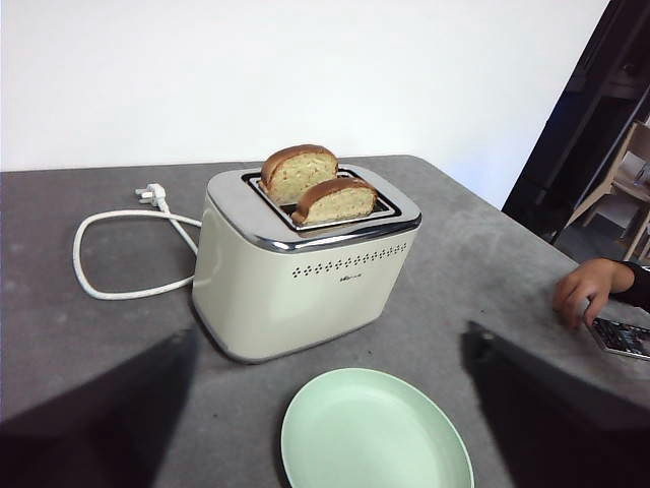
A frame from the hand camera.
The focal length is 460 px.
Q1. Move the jaws to point at the mint-green plate at (360,429): how far each way?
A1. 0.03 m to the right and 0.29 m down

Q2. Looking at the fingertips, which is closer: the cream toaster at (282,287) or the bread at (297,168)?
A2. the cream toaster

Q3. How far in front of the tool tip does the mint-green plate at (360,429) sit along the tool axis, ignoring sideways offset?
A3. 0.28 m

